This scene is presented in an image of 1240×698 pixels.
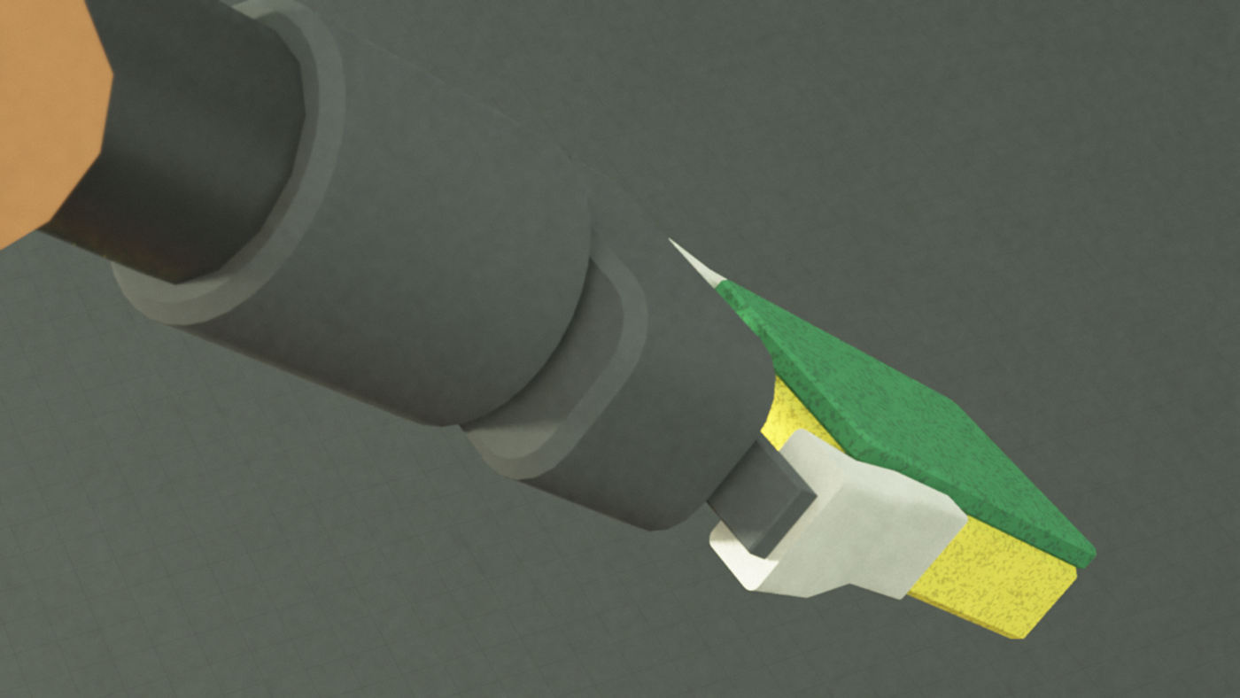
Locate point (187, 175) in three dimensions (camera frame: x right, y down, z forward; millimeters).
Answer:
(-68, -27, 387)

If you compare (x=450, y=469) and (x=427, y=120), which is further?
(x=450, y=469)

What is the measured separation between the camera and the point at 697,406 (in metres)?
0.451

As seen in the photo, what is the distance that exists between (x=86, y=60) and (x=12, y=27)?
12mm

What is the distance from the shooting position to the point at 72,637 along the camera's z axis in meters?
0.965

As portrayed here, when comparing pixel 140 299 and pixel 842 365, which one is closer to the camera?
pixel 140 299

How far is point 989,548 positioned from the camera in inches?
21.57

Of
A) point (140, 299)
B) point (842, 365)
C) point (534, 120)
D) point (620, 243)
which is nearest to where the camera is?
point (140, 299)

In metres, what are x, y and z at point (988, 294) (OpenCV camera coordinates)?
(0.174, -0.026, 1.161)

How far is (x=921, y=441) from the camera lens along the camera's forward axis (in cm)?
54.0

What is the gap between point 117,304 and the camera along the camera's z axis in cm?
111.5

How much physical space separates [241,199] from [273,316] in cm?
2.3

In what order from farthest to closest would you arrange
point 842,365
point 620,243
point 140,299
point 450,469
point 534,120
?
1. point 534,120
2. point 450,469
3. point 842,365
4. point 620,243
5. point 140,299

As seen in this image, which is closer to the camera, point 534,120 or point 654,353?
point 654,353

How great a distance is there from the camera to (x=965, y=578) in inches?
21.66

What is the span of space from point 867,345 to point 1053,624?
0.180m

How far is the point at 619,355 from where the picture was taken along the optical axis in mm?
437

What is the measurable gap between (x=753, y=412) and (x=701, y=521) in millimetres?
578

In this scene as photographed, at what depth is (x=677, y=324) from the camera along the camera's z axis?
0.445 metres

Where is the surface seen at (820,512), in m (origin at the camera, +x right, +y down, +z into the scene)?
(0.038, 0.031, 0.462)

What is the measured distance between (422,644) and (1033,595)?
1.467ft

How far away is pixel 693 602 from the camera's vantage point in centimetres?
100.1

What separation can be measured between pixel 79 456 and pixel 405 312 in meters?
0.654
